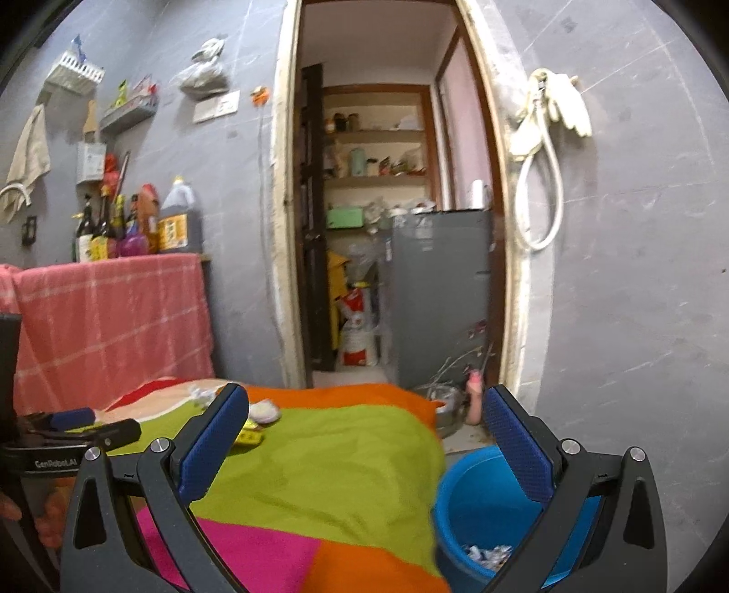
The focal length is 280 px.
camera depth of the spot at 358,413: 334mm.
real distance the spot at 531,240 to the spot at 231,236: 907mm.
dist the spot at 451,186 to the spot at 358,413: 1832mm.
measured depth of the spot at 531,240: 735mm.
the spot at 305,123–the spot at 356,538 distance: 1847mm.
